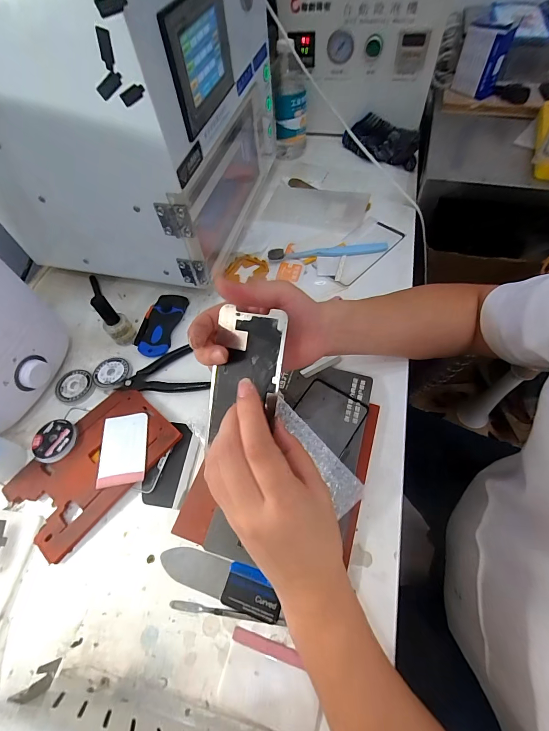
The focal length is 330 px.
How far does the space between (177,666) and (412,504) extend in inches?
18.00

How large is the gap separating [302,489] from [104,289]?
0.459m

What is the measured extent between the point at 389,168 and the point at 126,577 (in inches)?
28.34

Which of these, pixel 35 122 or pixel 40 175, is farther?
pixel 40 175

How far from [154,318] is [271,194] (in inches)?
12.92

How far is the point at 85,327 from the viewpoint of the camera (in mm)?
476

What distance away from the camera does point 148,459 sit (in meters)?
0.361

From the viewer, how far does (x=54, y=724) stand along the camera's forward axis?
0.216 meters

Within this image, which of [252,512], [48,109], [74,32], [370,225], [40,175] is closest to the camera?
[252,512]

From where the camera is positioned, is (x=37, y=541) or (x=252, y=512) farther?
(x=37, y=541)

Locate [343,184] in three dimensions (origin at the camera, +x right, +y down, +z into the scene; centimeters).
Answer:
(12.1, -32.0, 58.4)

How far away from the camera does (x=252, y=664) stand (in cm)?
27.3

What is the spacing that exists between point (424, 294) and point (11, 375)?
0.471 m

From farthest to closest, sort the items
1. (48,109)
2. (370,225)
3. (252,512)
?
(370,225) > (48,109) > (252,512)

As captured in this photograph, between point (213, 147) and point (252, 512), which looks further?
point (213, 147)

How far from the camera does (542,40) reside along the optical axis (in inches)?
21.79

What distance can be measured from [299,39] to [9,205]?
0.544 meters

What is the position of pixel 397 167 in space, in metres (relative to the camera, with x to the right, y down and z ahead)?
(0.225, -0.362, 0.603)

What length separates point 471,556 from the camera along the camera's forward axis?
1.164 feet

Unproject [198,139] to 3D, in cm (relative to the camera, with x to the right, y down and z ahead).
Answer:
(-8.0, -23.9, 35.0)

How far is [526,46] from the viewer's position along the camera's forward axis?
561mm

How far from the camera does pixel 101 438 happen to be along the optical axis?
375 millimetres

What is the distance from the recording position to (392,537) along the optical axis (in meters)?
0.317
